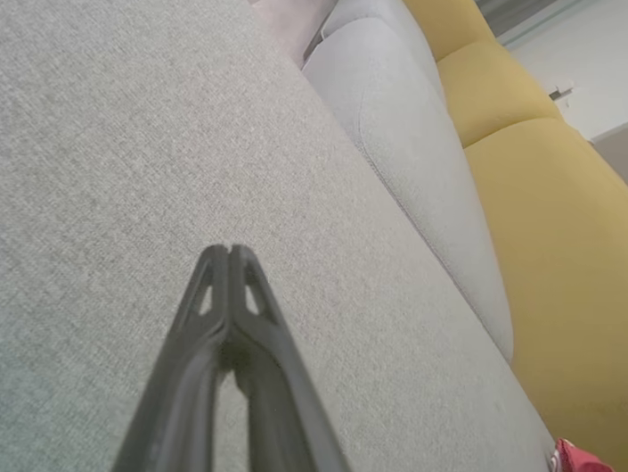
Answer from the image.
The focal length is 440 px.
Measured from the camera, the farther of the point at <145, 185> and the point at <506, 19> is the point at <506, 19>.
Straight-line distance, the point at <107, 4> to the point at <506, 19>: 381.4 centimetres.
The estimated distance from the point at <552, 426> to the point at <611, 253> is 38.6 centimetres.
